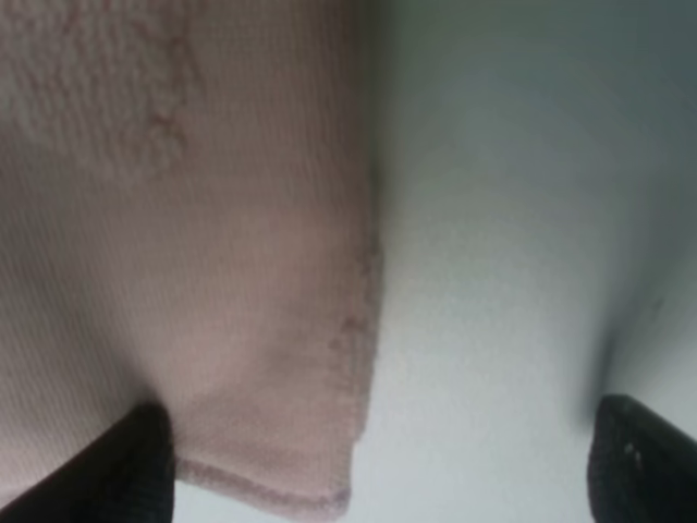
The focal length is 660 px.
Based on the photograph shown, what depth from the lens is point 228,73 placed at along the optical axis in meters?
0.09

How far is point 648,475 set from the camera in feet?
0.29

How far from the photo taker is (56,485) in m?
0.08

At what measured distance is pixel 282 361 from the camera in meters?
0.11

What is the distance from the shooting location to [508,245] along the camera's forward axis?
0.10m

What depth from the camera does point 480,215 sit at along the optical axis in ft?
0.34

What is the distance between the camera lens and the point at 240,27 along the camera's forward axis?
88 mm

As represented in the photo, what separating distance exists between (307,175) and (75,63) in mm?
35

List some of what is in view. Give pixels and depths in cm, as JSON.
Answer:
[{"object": "pink towel", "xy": [197, 274], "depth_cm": 10.5}]

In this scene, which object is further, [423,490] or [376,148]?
[423,490]

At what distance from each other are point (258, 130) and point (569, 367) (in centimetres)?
6.8

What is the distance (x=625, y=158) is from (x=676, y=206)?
0.01 m

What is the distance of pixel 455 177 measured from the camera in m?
0.10

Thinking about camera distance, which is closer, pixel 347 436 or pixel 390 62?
pixel 390 62

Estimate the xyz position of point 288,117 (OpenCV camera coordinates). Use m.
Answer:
(-0.008, -0.020, 0.093)

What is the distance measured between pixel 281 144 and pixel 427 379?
0.168ft

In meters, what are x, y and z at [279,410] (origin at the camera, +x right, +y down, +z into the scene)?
(-0.012, 0.027, 0.118)
